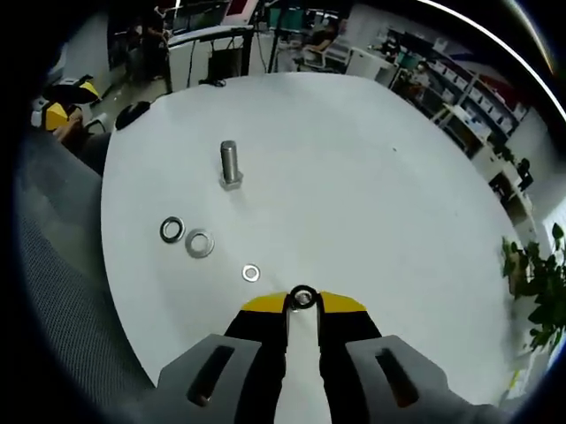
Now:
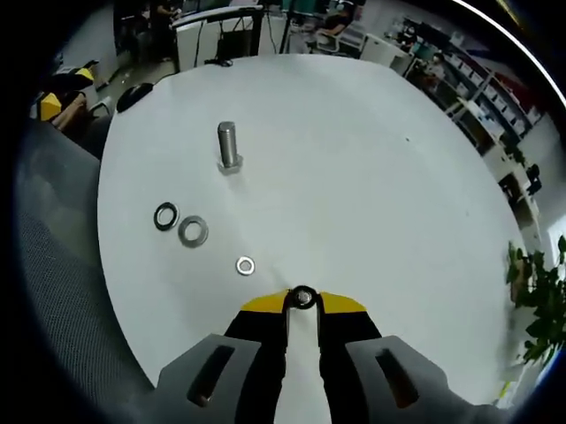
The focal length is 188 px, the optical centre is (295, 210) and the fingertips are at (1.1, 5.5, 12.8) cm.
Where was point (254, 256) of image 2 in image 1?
[258, 264]
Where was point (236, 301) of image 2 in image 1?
[238, 304]
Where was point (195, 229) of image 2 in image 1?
[201, 241]
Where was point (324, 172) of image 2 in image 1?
[318, 185]
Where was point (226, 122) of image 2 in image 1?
[228, 141]
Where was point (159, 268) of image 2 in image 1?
[166, 279]
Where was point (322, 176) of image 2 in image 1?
[316, 188]
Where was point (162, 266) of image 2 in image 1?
[169, 276]
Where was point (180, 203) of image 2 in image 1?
[185, 217]
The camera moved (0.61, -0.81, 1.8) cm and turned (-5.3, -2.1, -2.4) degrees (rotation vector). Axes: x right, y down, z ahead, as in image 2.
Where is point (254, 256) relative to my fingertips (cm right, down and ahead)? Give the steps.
In image 1: (258, 264)
Lens distortion: small
Without the rotation = (258, 264) rotated by (5.3, 2.1, 2.4) degrees = (264, 244)
Shift in y = 244 - 256 = -12 px
Pixels from centre = 244 - 210 = 34 px
Depth = (focal length * move down - pixels from centre * move ahead) / shift = (188 * (-0.81) - 34 * 1.8) / (-12) = (-152.28 - 61.2) / (-12) = -213.48 / (-12) = 17.8 cm
Right of the camera ≈ -4.1 cm
Down from the camera ≈ 4.5 cm
Offset = (right, down, depth) - fingertips = (-4.1, 4.5, 17.8) - (1.1, 5.5, 12.8) = (-5.2, -1.0, 5.0) cm
Would the fingertips close on that exact spot? no
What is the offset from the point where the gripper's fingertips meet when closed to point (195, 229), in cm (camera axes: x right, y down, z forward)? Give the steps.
In image 1: (201, 241)
Lens distortion: small
Without the rotation = (201, 241) rotated by (5.3, 2.1, 2.4) degrees = (210, 219)
Shift in x = 210 - 195 = 15 px
Pixels from centre = 210 - 295 = -85 px
Depth = (focal length * move right - pixels from centre * move ahead) / shift = (188 * 0.61 - (-85) * 1.8) / 15 = (114.68 - (-153)) / 15 = 267.68 / 15 = 17.8 cm
Right of the camera ≈ -10.6 cm
Down from the camera ≈ 1.9 cm
Offset = (right, down, depth) - fingertips = (-10.6, 1.9, 17.8) - (1.1, 5.5, 12.8) = (-11.7, -3.6, 5.0) cm
Would the fingertips close on that exact spot? no
